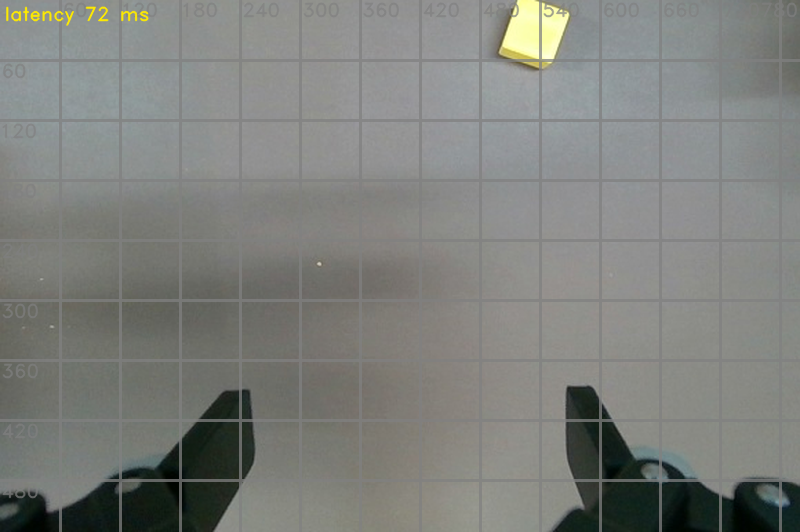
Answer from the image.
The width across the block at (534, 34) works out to 2 inches.
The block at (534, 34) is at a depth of 20 inches.
